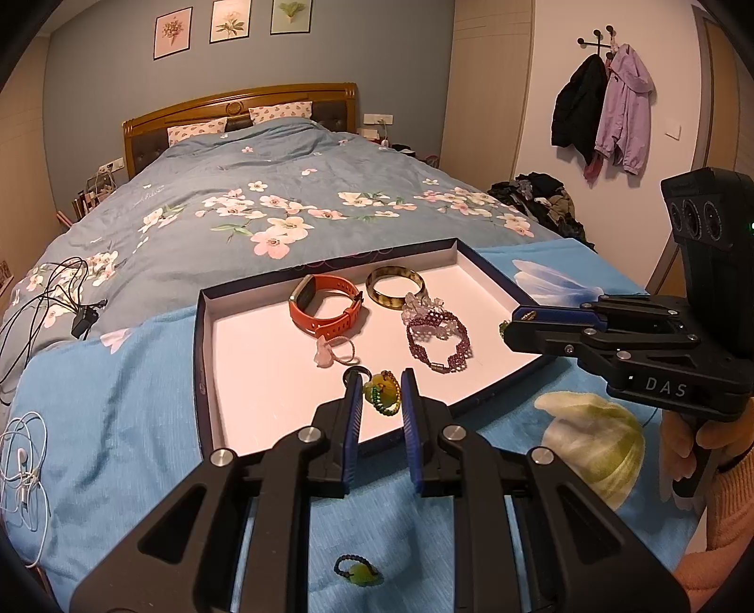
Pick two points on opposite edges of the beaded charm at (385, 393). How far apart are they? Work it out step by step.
True span ≈ 1.5 cm
Opposite edges: (374, 406), (397, 381)
Span in pixels = √((397 - 374)² + (406 - 381)²) = 34 px
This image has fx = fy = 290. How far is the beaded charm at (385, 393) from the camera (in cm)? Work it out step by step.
Distance = focal length · true span / span in pixels = 290 · 1.5 / 34 = 12.8 cm
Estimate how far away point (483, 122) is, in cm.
181.8
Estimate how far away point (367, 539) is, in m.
0.125
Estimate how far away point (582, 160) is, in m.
1.212
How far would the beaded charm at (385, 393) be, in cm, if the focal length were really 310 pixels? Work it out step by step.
Distance = focal length · true span / span in pixels = 310 · 1.5 / 34 = 13.7 cm
